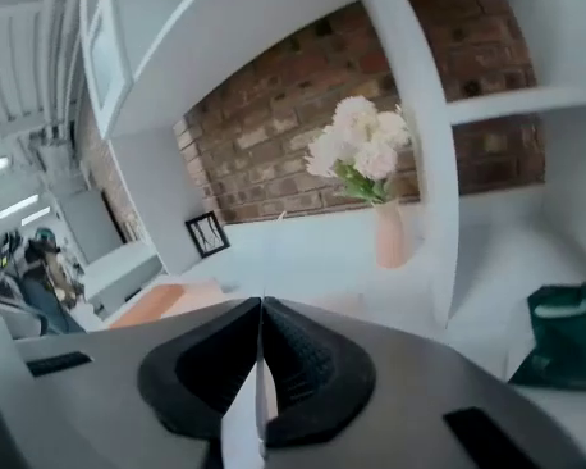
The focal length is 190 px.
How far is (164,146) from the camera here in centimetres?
54.6

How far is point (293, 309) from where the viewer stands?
10.1 centimetres

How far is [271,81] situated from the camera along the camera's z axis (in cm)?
41.6

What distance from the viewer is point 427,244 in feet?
1.23

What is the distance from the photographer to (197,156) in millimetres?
676

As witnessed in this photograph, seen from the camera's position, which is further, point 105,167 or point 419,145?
point 105,167

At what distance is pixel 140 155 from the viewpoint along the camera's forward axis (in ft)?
1.55

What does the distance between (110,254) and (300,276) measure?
7.277ft

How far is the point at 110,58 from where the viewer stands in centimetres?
19.3

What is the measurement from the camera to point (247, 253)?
609mm

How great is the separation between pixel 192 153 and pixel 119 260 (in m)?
1.18

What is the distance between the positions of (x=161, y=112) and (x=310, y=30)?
469 millimetres

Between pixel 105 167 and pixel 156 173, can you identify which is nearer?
pixel 156 173

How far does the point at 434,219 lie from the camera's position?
19.9 cm

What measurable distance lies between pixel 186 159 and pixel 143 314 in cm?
63.7

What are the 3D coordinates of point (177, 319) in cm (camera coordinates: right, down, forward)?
(-5.0, 4.0, 7.5)

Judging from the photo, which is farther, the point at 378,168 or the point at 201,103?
the point at 201,103

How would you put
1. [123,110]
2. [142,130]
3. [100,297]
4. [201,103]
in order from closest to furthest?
[123,110]
[142,130]
[201,103]
[100,297]

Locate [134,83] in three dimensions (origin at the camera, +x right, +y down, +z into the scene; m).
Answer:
(-0.304, -0.289, 0.229)

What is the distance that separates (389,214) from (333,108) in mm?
284

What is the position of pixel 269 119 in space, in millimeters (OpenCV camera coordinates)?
(-60, -322, 481)

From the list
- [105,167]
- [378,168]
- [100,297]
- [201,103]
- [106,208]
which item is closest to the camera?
[378,168]

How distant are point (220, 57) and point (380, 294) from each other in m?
0.56
